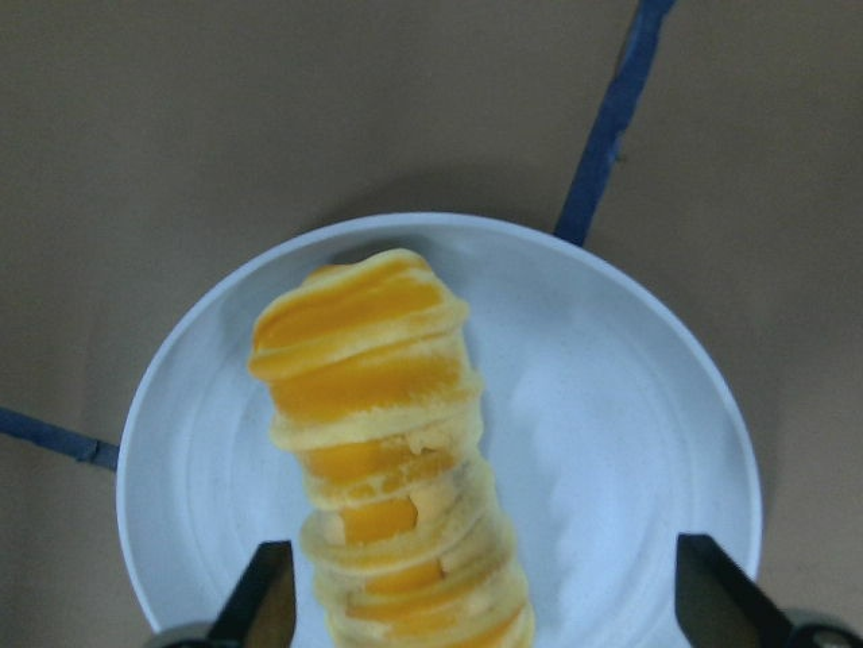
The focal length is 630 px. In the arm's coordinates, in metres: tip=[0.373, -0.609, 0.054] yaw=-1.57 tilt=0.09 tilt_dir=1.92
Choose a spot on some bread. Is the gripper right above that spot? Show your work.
Bread: pixel (379, 461)
Where the gripper would land: (481, 517)
Error right in the picture: about -0.027 m
Error up in the picture: about 0.020 m
Picture right, in the arm's axes = (cos(yaw), sin(yaw)) = (cos(-1.57), sin(-1.57)) = (0.001, -1.000)
Picture up, in the arm's axes = (-sin(yaw), cos(yaw)) = (1.000, 0.001)
Move = error right * picture right + error up * picture up = -0.027 * (0.001, -1.000) + 0.020 * (1.000, 0.001) = (0.020, 0.027) m
Target = tip + move = (0.373, -0.609) + (0.020, 0.027) = (0.393, -0.582) m
Length of the move = sqrt(0.020^2 + 0.027^2) = 0.034 m
Lined up (within 0.02 m)? 0.034 >= 0.02, so no
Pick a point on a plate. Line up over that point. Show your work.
Plate: pixel (634, 447)
Where the gripper would land: (481, 517)
Error right in the picture: about 0.049 m
Error up in the picture: about 0.009 m
Picture right, in the arm's axes = (cos(yaw), sin(yaw)) = (cos(-1.57), sin(-1.57)) = (0.001, -1.000)
Picture up, in the arm's axes = (-sin(yaw), cos(yaw)) = (1.000, 0.001)
Move = error right * picture right + error up * picture up = 0.049 * (0.001, -1.000) + 0.009 * (1.000, 0.001) = (0.009, -0.049) m
Target = tip + move = (0.373, -0.609) + (0.009, -0.049) = (0.382, -0.658) m
Length of the move = sqrt(0.009^2 + (-0.049)^2) = 0.050 m
Lined up before moving (within 0.02 m)? 0.050 >= 0.02, so no
